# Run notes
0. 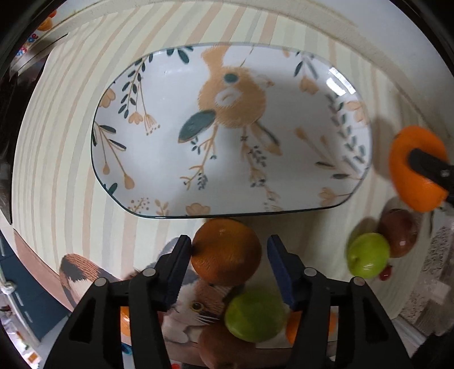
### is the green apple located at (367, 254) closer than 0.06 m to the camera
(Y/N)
N

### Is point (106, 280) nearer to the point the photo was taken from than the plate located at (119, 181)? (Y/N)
Y

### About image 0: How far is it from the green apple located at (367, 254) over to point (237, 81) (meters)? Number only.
0.217

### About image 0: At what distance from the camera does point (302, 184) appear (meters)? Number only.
0.147

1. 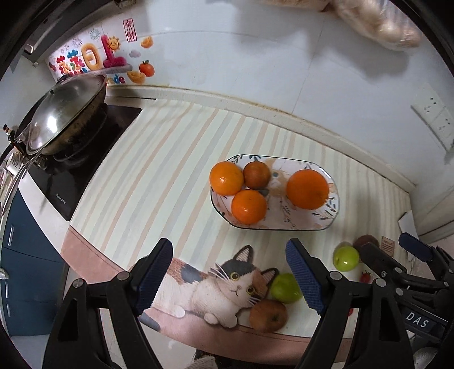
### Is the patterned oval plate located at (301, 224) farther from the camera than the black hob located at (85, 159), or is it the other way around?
black hob

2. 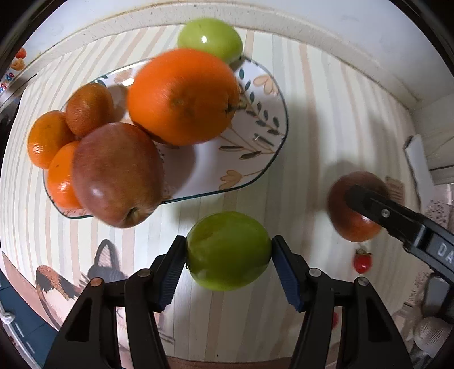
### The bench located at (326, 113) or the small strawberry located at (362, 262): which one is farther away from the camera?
bench

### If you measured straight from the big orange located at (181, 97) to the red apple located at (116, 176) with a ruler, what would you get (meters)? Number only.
0.057

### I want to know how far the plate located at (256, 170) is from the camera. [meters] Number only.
0.137

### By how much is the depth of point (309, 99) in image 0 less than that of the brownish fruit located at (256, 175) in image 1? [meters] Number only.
0.165

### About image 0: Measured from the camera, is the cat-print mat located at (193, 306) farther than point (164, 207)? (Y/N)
Y

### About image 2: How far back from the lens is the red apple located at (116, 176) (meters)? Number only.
0.078

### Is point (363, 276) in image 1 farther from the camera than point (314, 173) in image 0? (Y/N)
Y

